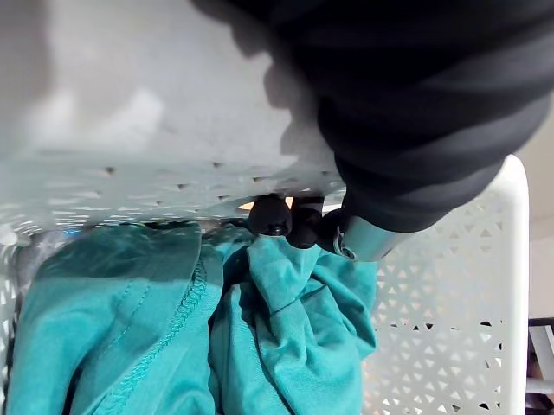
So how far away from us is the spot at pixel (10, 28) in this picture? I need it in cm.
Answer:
3.5 cm
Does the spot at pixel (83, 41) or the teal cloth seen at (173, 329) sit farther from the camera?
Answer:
the teal cloth seen at (173, 329)
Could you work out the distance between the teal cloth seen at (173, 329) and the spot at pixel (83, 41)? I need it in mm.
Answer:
106 mm
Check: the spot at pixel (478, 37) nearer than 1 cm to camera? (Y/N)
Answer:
N
